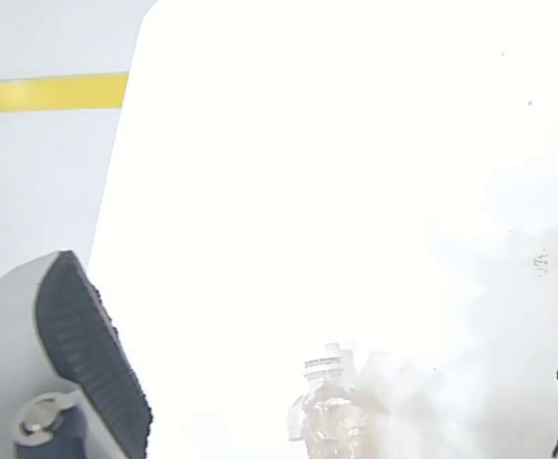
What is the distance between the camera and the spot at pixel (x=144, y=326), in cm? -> 44.8 cm, roughly.
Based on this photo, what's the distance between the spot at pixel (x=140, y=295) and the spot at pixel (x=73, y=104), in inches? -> It's about 42.1 in.
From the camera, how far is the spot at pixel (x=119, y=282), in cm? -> That's 46.8 cm.
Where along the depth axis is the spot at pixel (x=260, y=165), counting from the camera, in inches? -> 18.3 in.
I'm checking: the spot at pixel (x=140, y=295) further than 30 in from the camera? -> no
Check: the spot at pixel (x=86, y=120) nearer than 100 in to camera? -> yes
